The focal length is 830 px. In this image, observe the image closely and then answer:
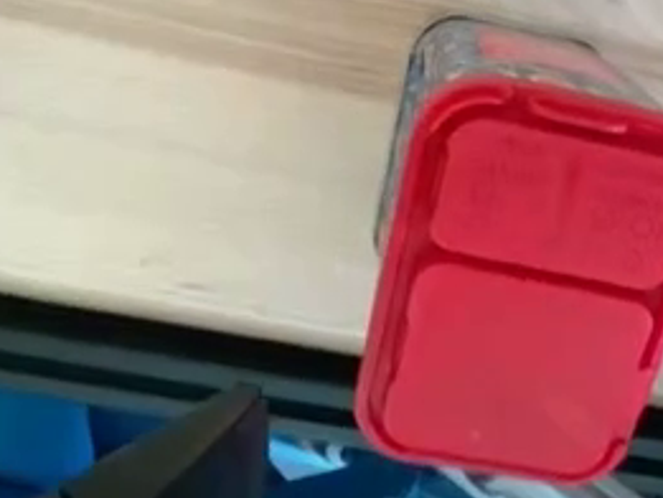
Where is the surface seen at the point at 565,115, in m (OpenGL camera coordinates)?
(0.034, 0.019, -0.116)

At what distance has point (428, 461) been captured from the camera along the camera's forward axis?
138mm

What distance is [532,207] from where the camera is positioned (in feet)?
0.39

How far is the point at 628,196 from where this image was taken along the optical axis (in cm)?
11.8

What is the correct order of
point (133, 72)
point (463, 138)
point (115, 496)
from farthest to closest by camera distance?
point (133, 72), point (463, 138), point (115, 496)

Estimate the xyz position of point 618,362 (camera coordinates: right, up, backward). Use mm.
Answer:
(46, -18, -128)

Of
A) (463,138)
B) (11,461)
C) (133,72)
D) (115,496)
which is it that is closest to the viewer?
(115,496)

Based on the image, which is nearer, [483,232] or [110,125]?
[483,232]

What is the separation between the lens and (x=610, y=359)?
0.419ft

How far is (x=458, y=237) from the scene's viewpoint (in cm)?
12.2

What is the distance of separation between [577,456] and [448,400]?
0.03m

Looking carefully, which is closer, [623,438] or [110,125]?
[623,438]

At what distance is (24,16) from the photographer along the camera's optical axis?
197mm

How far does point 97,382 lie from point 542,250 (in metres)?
0.15

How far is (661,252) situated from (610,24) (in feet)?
0.28

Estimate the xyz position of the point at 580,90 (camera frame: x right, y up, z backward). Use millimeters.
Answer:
(37, 24, -121)

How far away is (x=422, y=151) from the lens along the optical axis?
0.12 metres

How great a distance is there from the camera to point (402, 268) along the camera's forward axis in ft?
0.42

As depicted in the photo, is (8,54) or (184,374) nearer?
(8,54)

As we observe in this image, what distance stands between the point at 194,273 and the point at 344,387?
51mm

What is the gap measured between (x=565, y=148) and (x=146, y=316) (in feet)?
0.47

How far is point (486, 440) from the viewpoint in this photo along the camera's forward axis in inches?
5.33

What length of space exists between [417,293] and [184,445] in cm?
5.2
